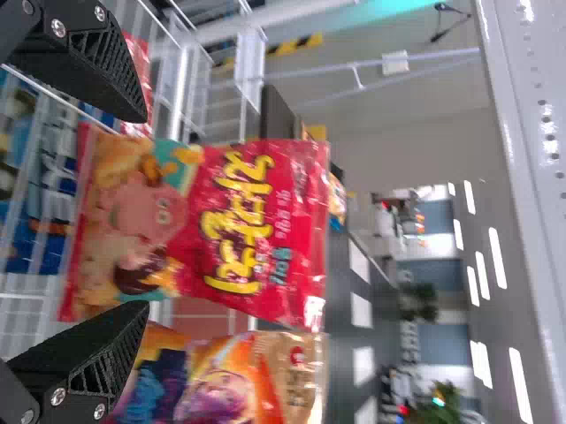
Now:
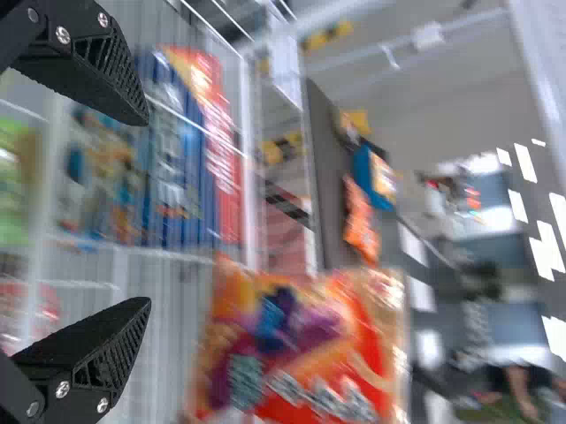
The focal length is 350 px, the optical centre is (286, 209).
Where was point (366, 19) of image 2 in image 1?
[338, 35]
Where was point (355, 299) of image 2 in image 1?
[265, 375]
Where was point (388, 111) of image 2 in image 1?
[348, 130]
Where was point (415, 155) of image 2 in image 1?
[370, 176]
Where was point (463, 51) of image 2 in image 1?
[426, 82]
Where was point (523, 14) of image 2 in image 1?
[495, 55]
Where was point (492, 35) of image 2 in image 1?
[454, 71]
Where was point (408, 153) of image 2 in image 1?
[363, 173]
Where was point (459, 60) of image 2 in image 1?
[421, 90]
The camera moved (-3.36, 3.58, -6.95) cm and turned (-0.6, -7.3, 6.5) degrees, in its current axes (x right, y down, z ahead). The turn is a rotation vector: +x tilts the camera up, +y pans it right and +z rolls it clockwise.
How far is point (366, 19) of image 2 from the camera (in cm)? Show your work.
In image 1: (338, 35)
Lens distortion: small
Corrected for the turn = (338, 35) rotated by (0.6, 7.3, -6.5) degrees = (364, 19)
Parallax in x = 364 - 366 = -2 px, too small to triangulate
Depth ≈ 192.9 cm
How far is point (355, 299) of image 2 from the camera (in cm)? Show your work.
In image 1: (265, 375)
Lens distortion: small
Corrected for the turn = (265, 375) rotated by (0.6, 7.3, -6.5) degrees = (328, 370)
Parallax in y = 370 - 299 = 71 px
Pixels from centre = 370 - 209 = 161 px
Depth = (focal length · move down - pixels from centre · move ahead) / parallax = (350 · 3.58 - 161 · (-6.95)) / 71 = (1253 - (-1118.95)) / 71 = 2371.95 / 71 = 33.4 cm
